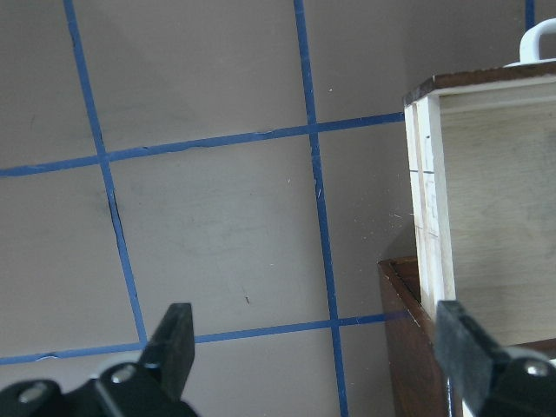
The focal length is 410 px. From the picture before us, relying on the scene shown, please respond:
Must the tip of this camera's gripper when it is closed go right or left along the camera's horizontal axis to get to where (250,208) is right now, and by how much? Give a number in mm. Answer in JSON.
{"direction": "left", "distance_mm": 51}

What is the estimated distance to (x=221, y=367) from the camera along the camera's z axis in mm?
511

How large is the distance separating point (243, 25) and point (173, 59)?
0.08 m

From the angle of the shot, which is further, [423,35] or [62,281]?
[62,281]

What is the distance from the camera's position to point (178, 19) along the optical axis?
0.43m

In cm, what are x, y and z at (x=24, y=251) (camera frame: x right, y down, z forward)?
(-30.9, 5.2, 48.1)

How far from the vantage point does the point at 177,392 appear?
0.400 feet

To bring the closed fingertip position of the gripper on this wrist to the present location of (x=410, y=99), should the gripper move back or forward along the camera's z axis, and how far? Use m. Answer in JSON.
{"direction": "forward", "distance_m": 0.167}

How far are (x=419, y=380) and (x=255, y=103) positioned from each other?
319mm

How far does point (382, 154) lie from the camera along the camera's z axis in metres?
0.45

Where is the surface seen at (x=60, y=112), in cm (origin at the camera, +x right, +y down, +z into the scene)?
(-24.8, -10.5, 44.7)

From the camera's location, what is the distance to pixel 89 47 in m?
0.43

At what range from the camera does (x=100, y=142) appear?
1.489 ft

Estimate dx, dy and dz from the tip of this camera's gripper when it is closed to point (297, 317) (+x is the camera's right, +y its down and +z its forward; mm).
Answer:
(4, 96, 336)

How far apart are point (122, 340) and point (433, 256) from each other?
39.1cm

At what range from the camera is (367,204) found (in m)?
0.47

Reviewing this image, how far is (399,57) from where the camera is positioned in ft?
1.42

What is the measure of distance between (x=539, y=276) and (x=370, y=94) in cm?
24.0

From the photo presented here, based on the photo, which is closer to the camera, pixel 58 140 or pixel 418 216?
pixel 418 216

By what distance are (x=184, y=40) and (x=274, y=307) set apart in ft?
1.05

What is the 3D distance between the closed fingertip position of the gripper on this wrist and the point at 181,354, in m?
0.05

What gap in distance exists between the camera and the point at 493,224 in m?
0.34

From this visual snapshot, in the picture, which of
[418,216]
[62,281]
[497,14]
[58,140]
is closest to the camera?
[418,216]

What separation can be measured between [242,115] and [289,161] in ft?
0.24

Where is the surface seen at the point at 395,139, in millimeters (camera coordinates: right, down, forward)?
(123, -76, 451)

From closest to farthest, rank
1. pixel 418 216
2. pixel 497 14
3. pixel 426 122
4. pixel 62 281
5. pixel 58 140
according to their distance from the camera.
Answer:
pixel 426 122, pixel 418 216, pixel 497 14, pixel 58 140, pixel 62 281

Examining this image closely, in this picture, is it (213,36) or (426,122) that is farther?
(213,36)
